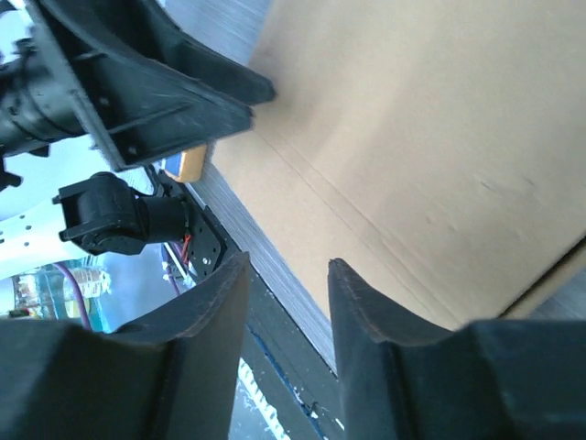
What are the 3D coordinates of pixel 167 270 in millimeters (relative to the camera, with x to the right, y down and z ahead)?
(-198, 79, 555)

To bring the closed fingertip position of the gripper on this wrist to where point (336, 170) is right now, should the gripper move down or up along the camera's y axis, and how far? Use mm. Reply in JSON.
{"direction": "up", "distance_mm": 50}

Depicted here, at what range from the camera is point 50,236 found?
383mm

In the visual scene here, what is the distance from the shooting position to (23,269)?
0.397 meters

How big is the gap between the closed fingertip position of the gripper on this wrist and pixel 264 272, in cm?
25.0

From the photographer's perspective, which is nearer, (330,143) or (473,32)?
(473,32)

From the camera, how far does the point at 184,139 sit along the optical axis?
213 millimetres

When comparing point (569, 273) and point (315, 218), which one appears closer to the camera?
point (569, 273)

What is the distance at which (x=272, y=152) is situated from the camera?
279 mm

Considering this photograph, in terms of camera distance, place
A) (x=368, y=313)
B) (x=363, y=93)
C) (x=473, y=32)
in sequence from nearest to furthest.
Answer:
(x=368, y=313), (x=473, y=32), (x=363, y=93)

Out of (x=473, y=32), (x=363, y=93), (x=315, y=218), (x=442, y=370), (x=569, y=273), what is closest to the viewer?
(x=442, y=370)

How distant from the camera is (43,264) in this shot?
406mm

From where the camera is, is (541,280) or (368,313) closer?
(368,313)

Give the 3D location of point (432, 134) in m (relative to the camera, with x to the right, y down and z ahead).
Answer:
(0.073, -0.045, 0.188)

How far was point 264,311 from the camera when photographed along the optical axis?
0.396 m

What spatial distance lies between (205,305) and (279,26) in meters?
0.246

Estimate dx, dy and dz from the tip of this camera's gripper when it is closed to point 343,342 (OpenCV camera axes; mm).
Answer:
(17, 16, -50)

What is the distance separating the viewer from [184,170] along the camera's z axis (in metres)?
0.458

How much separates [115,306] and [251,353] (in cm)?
46.8

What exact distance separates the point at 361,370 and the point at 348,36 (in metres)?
0.210

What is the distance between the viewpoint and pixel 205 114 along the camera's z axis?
20.4 centimetres

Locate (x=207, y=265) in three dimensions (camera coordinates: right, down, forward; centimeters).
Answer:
(-11.3, 5.9, 46.4)

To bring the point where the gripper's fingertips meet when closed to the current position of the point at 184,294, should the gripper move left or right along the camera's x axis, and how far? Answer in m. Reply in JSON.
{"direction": "left", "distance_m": 0.027}

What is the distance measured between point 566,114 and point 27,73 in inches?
11.48

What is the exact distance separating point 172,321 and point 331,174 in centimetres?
17.6

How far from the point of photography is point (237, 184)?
1.029 ft

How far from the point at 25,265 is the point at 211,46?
0.336 meters
